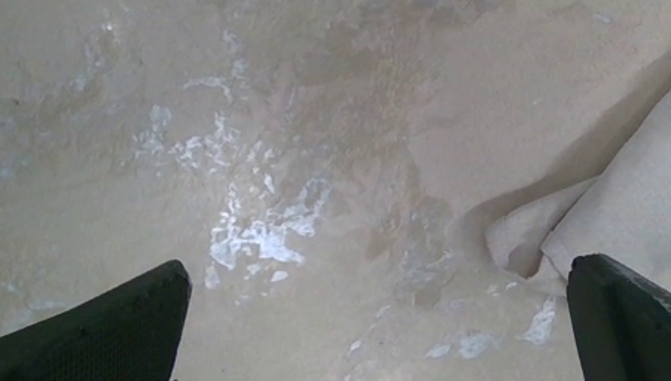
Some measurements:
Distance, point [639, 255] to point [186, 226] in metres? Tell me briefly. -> Looks like 0.218 m.
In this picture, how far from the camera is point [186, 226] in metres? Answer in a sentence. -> It's roughly 0.322 m from the lens.
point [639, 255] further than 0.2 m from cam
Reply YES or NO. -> YES
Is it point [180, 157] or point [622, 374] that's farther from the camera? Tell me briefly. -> Point [180, 157].
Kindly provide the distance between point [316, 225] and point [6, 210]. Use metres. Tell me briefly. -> Straight line: 0.144 m.
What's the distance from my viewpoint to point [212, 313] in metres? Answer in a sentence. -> The camera is 0.329 m from point [212, 313].
